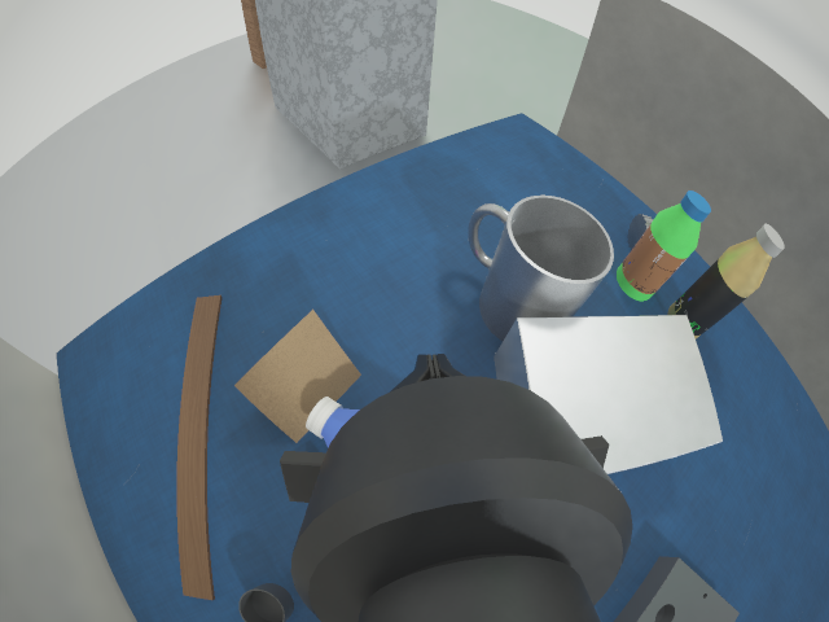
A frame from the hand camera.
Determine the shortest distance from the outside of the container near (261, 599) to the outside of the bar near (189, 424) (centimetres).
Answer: 4 centimeters
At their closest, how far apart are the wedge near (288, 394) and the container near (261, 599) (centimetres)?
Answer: 12 centimeters
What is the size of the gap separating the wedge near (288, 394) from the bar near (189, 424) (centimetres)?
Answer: 6 centimeters
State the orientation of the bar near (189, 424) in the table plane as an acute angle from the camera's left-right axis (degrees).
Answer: 83°
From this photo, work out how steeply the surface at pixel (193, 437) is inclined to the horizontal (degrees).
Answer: 0°
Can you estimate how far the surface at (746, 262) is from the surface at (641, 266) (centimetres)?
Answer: 12 centimeters
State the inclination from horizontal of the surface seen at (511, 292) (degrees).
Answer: 90°
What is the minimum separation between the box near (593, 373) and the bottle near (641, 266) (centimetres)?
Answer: 6 centimeters
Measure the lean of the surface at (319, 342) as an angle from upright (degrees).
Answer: 33°
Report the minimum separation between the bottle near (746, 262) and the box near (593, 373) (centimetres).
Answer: 6 centimeters
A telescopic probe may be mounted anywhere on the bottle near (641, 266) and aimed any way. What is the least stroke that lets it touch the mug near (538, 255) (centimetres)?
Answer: 9 centimeters
